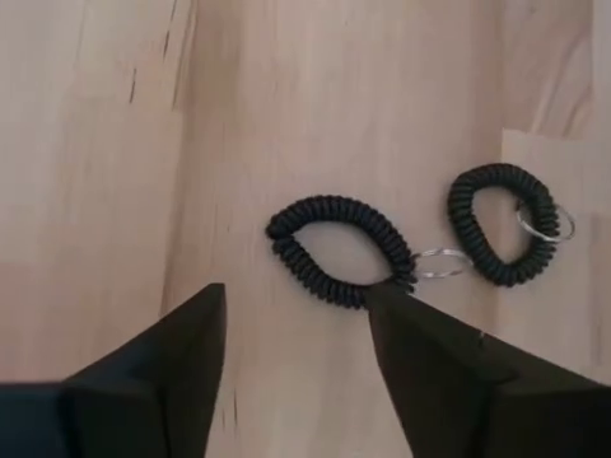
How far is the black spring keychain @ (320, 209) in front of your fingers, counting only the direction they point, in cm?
Approximately 5.7 cm
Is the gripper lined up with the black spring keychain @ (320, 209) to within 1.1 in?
Yes
